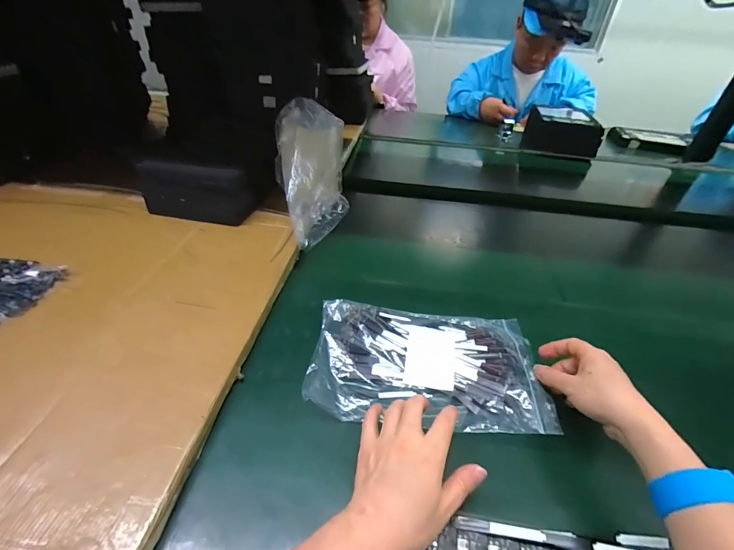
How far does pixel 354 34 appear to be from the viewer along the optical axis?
3.048 ft

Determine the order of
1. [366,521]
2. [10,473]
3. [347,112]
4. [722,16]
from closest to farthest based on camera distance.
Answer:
[366,521]
[10,473]
[347,112]
[722,16]

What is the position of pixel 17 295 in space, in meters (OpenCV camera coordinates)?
(-0.385, 0.022, 0.379)

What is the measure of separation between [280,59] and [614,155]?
0.991 m

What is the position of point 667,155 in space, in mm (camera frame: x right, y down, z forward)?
(864, -342, 985)

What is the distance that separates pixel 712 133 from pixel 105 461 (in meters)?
1.386

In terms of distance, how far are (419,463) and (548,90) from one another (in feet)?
4.721

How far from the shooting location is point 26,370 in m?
0.308

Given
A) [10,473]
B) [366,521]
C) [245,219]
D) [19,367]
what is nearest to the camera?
[366,521]

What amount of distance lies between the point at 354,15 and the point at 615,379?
1.014 meters

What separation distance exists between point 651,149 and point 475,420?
116.8 centimetres

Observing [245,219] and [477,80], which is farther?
[477,80]

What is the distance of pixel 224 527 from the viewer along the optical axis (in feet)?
0.813

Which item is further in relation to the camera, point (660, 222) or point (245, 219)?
point (660, 222)

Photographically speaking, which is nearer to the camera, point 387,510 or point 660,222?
point 387,510

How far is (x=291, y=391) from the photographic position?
339 millimetres

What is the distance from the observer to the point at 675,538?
21.3 cm

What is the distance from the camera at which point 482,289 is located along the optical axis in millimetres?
1687

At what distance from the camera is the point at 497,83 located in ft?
4.205

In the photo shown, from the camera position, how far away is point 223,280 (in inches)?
16.94

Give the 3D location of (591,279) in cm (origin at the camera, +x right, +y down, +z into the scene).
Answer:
(86.1, 1.7, 131.7)

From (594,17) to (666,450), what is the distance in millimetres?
2506

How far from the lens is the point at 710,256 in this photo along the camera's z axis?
128.6 centimetres
